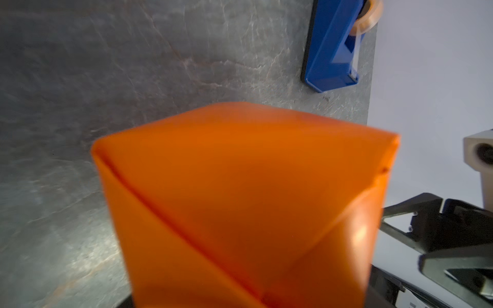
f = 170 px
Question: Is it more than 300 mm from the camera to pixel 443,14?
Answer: Yes

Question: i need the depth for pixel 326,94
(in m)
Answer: Somewhere near 0.335 m.

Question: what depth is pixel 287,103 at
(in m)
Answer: 0.262 m.

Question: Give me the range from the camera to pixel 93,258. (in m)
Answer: I'd say 0.136 m.

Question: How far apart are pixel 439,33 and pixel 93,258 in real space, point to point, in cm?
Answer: 73.1 cm or so.

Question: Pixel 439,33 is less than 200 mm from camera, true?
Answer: No

